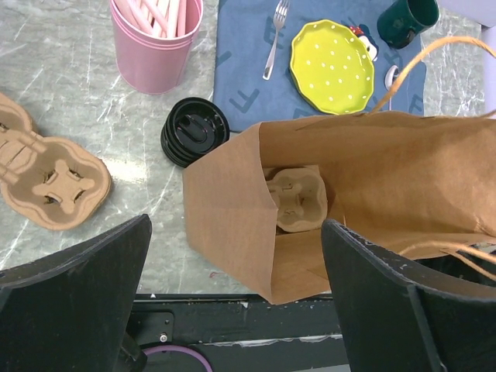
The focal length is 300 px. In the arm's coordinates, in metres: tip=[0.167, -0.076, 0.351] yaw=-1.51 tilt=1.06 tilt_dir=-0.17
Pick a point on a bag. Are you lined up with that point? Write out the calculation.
Bag: at (411, 180)
Spot straight below the gripper: (158, 226)
Error right in the image ≈ 0.284 m
Error up in the image ≈ 0.061 m
Image right, in the arm's axes = (cos(yaw), sin(yaw)) = (cos(-1.51), sin(-1.51)) = (0.061, -0.998)
Image up, in the arm's axes = (-sin(yaw), cos(yaw)) = (0.998, 0.061)
Move = error right * image right + error up * image up = 0.284 * (0.061, -0.998) + 0.061 * (0.998, 0.061) = (0.078, -0.280) m
New position = tip + move = (0.167, -0.076) + (0.078, -0.280) = (0.245, -0.356) m
Distance to move = sqrt(0.078^2 + (-0.280)^2) = 0.291 m
Lined up (within 0.02 m)? 0.291 >= 0.02, so no
